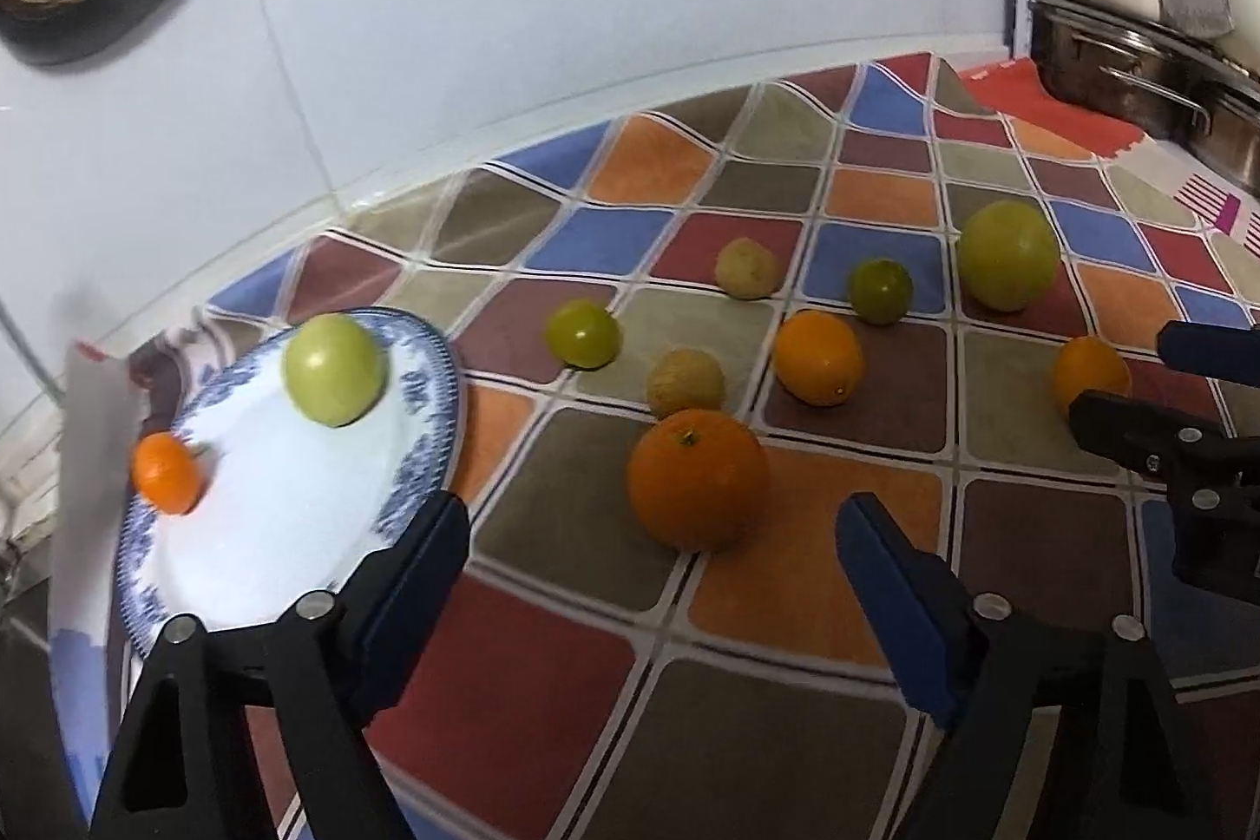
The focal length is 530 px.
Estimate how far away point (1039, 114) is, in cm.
37.9
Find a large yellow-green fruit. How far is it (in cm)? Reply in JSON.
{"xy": [1007, 256], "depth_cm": 18.0}
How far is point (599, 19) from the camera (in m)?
0.302
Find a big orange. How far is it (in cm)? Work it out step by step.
Location: (697, 479)
Edges: (626, 481), (770, 481)
Size in the image = 770 − 626 = 144 px
True size ≈ 4.0 cm
Depth = focal length × true size / size in the image = 530 × 4.0 / 144 = 14.7 cm
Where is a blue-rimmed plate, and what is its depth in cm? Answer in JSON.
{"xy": [436, 412], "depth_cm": 19.4}
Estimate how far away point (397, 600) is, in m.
0.074
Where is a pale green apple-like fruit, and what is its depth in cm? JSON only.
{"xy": [334, 370], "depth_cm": 19.6}
